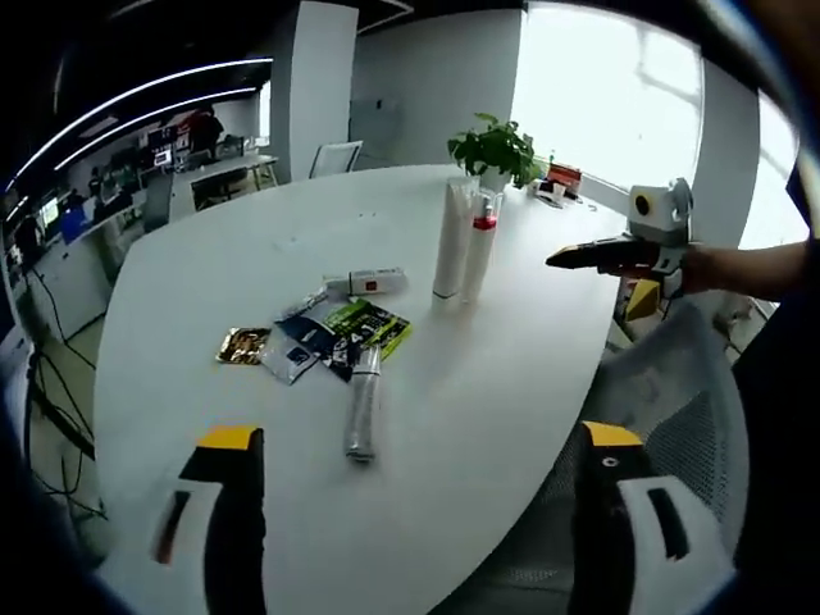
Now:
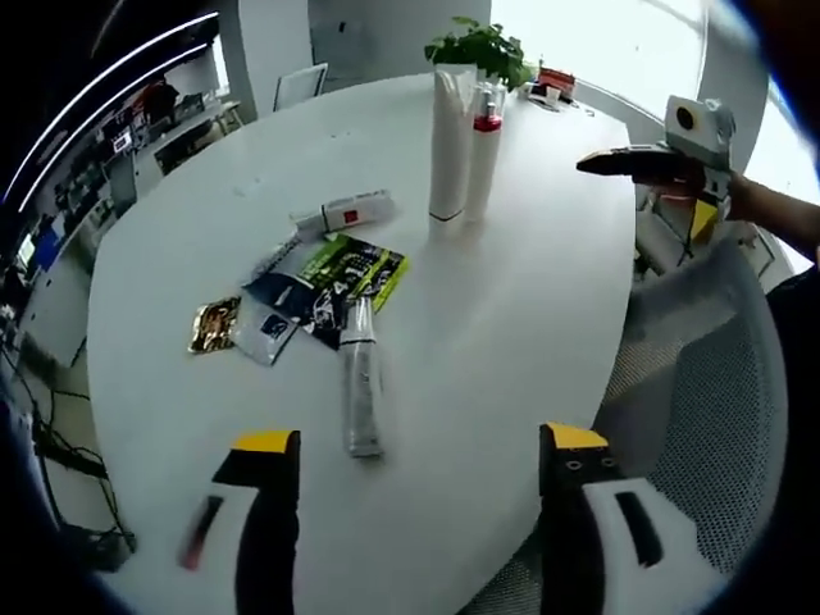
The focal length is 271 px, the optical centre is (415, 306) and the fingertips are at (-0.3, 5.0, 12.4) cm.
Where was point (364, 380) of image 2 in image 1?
[369, 400]
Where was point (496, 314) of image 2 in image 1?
[480, 375]
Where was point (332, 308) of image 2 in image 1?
[347, 352]
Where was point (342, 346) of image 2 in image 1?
[354, 376]
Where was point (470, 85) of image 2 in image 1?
[474, 191]
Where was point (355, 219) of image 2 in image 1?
[374, 289]
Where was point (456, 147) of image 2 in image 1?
[458, 241]
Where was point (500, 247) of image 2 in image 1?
[488, 324]
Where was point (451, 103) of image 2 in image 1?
[457, 205]
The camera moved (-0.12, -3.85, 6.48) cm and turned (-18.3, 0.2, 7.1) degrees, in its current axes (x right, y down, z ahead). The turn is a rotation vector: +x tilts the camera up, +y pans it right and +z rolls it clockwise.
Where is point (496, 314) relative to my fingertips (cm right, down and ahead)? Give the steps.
Match in image 1: (480, 375)
Lens distortion: too large to triangulate
Depth ≈ 24.2 cm
Right of the camera ≈ 7.5 cm
Down from the camera ≈ 0.8 cm
From the fingertips = (right, down, depth) - fingertips = (7.5, 0.8, 24.2) - (-0.3, 5.0, 12.4) = (7.8, -4.2, 11.8) cm
Between the fingers? no
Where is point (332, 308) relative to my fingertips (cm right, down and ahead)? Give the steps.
Match in image 1: (347, 352)
Lens distortion: small
With the camera's turn undone = (347, 352) rotated by (18.3, -0.2, -7.1) degrees = (347, 273)
Disparity in y = 273 - 308 = -35 px
Pixels from centre = 273 - 306 = -33 px
Depth = (focal length * move down - pixels from centre * move ahead) / disparity = (271 * (-3.85) - (-33) * 6.48) / (-35) = (-1043.35 - (-213.84)) / (-35) = -829.51 / (-35) = 23.7 cm
Right of the camera ≈ -7.4 cm
Down from the camera ≈ 0.2 cm
From the fingertips = (right, down, depth) - fingertips = (-7.4, 0.2, 23.7) - (-0.3, 5.0, 12.4) = (-7.1, -4.8, 11.3) cm
Between the fingers? no
